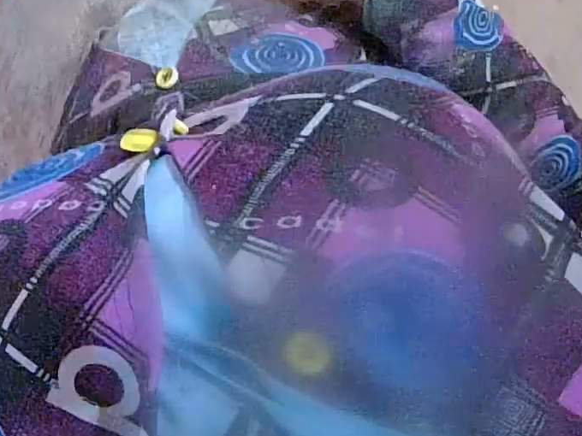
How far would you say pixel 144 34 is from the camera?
281 millimetres

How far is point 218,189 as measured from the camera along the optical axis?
0.525 ft

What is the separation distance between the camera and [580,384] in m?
0.14

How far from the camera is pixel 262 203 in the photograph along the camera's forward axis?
0.16 m

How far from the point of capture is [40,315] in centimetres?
15.0

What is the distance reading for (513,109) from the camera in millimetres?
281

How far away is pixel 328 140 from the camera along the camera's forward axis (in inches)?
6.52

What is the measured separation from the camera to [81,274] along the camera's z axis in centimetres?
15.3
